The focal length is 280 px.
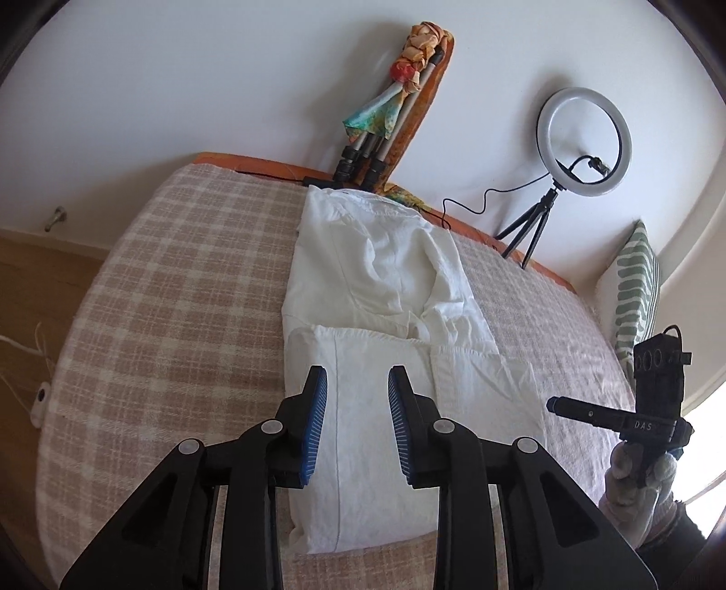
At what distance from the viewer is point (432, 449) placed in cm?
7.0

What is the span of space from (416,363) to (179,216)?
301 mm

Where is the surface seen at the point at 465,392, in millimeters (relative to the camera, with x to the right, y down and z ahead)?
(105, 89, 248)

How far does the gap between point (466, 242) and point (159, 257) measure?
0.50m

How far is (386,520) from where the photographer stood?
5.83 inches

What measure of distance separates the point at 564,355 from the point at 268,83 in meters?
0.69

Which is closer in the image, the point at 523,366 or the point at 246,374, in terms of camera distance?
the point at 246,374

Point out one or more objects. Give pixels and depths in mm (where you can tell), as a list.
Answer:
- partly folded white shirt (377, 317): 261 mm
- ring-light tripod (526, 231)

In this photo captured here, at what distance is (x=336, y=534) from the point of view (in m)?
0.13

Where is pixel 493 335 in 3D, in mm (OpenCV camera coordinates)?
(179, 46, 338)

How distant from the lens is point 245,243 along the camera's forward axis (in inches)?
10.82

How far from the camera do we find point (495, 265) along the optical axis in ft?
1.63

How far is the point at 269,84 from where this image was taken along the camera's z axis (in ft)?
1.08

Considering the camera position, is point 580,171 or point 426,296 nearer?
point 426,296

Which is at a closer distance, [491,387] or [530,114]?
[491,387]

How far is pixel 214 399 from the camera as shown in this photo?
0.17 metres

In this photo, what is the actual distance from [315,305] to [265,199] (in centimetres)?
19.0

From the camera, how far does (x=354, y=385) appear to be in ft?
0.68
